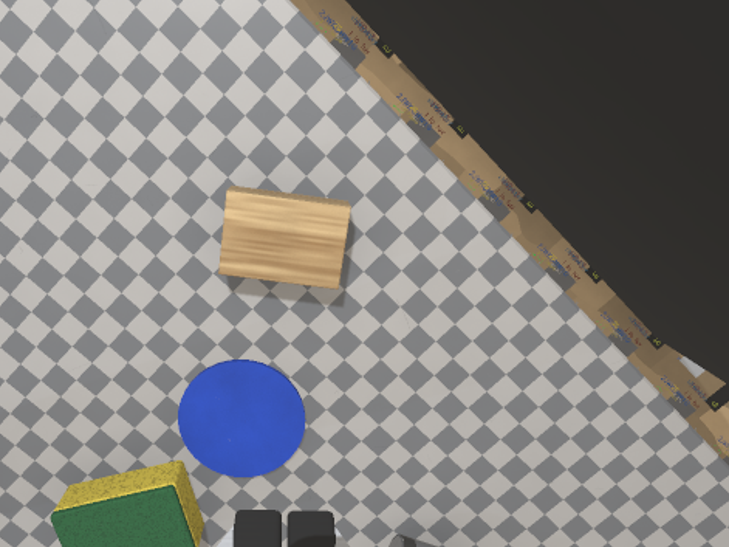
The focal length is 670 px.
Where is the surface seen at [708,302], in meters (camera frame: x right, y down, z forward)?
(0.422, 0.038, 0.879)

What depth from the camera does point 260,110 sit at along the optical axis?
40.8 cm

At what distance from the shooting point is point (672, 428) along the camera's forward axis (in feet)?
1.586

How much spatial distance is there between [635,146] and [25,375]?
21.56 inches

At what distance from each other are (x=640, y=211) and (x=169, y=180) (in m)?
0.577

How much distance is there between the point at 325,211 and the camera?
0.396 m

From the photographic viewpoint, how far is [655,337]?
56.58 inches

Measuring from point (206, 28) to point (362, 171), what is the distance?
0.405 ft

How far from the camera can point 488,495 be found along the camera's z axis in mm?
484

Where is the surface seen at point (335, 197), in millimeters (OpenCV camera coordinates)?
(-19, -47, 424)

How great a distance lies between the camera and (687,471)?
0.493 metres

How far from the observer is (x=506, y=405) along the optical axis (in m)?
0.468

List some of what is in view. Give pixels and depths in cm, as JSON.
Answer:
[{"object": "coaster", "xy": [242, 419], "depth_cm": 44.9}, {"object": "sponge", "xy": [129, 522], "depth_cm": 42.0}, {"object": "block", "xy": [284, 237], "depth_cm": 39.7}]

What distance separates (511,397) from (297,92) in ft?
0.805

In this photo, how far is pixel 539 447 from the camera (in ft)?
1.568
